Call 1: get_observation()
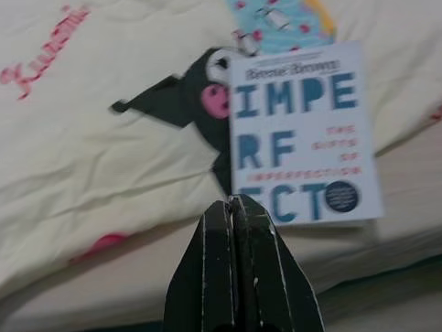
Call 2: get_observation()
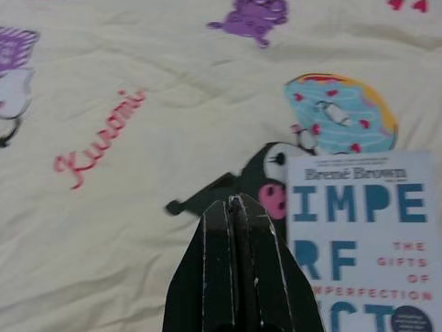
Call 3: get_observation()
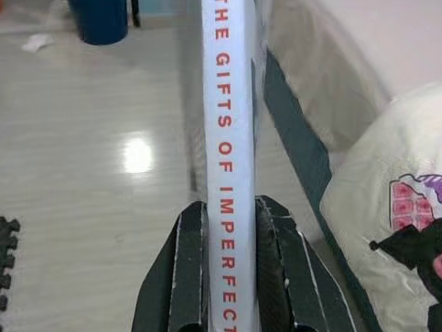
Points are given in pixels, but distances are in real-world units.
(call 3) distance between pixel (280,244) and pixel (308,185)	100 centimeters
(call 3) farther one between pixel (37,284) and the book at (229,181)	Pixel (37,284)
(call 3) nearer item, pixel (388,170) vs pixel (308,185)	Pixel (388,170)
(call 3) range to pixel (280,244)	8 centimeters
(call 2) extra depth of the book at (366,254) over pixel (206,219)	29 centimeters
